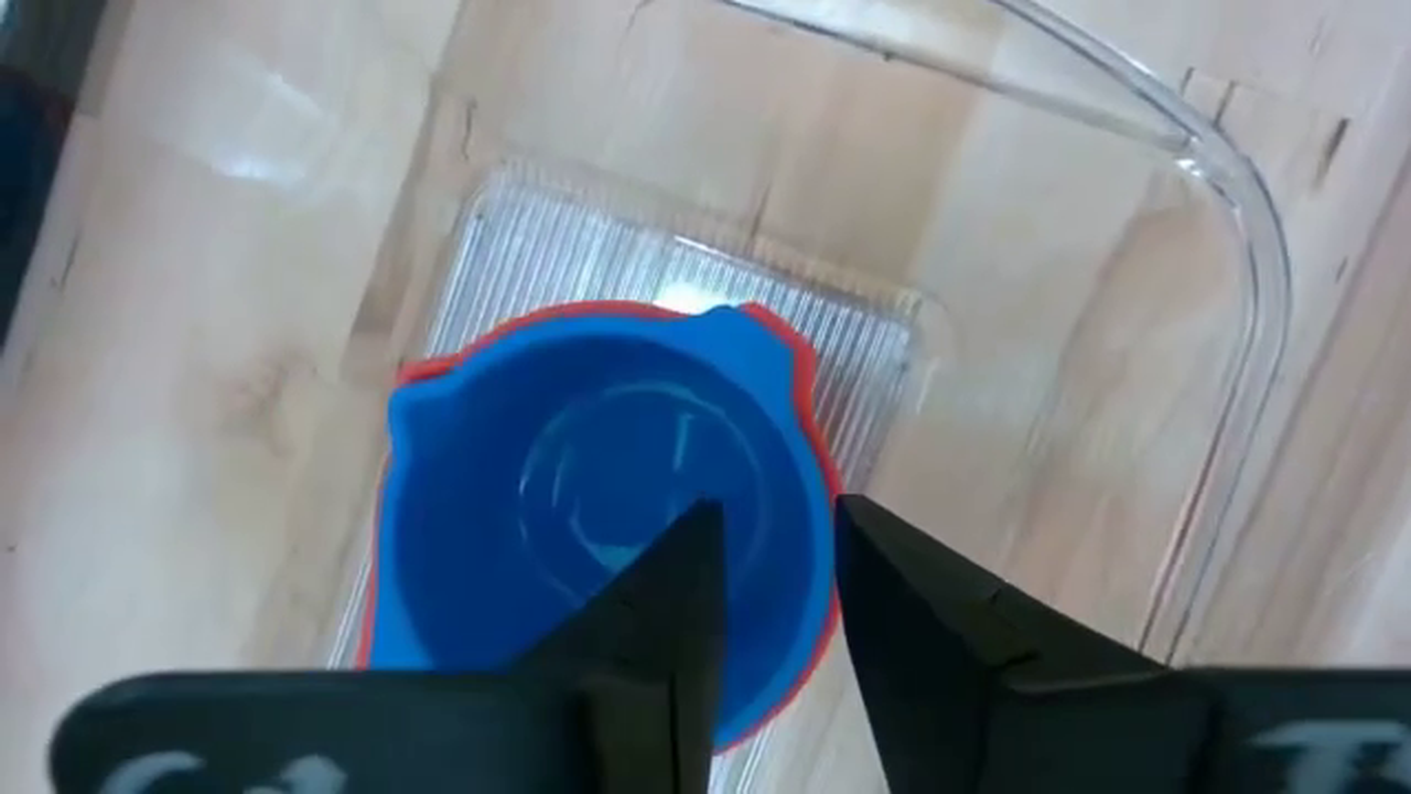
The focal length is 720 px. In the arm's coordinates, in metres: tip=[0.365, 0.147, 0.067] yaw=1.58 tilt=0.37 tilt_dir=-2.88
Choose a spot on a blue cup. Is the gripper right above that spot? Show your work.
Blue cup: at (598, 519)
Spot straight below the gripper: (779, 481)
Gap right in the image ≈ -0.042 m
Gap up in the image ≈ -0.008 m
Image right, in the arm's axes = (cos(yaw), sin(yaw)) = (cos(1.58), sin(1.58)) = (-0.009, 1.000)
Image up, in the arm's axes = (-sin(yaw), cos(yaw)) = (-1.000, -0.009)
Move = gap right * image right + gap up * image up = -0.042 * (-0.009, 1.000) + (-0.008) * (-1.000, -0.009) = (0.008, -0.042) m
New position = tip + move = (0.365, 0.147) + (0.008, -0.042) = (0.373, 0.105) m
Distance to move = sqrt(0.008^2 + (-0.042)^2) = 0.043 m
Lined up (within 0.02 m)? 0.043 >= 0.02, so no
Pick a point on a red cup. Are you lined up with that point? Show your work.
Red cup: at (803, 389)
Spot straight below the gripper: (779, 481)
Gap right in the image ≈ 0.004 m
Gap up in the image ≈ 0.021 m
Image right, in the arm's axes = (cos(yaw), sin(yaw)) = (cos(1.58), sin(1.58)) = (-0.009, 1.000)
Image up, in the arm's axes = (-sin(yaw), cos(yaw)) = (-1.000, -0.009)
Move = gap right * image right + gap up * image up = 0.004 * (-0.009, 1.000) + 0.021 * (-1.000, -0.009) = (-0.021, 0.004) m
New position = tip + move = (0.365, 0.147) + (-0.021, 0.004) = (0.344, 0.151) m
Distance to move = sqrt((-0.021)^2 + 0.004^2) = 0.021 m
Lined up (within 0.02 m)? 0.021 >= 0.02, so no
